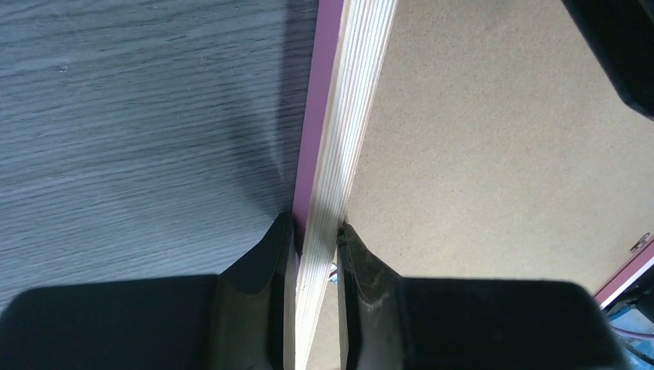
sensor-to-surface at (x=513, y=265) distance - 24 centimeters
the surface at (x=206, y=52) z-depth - 10 centimeters
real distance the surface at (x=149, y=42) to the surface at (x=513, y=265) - 26 centimeters
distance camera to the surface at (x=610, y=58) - 7 centimeters
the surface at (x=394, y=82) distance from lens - 12 centimeters
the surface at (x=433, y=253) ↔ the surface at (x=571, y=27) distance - 13 centimeters
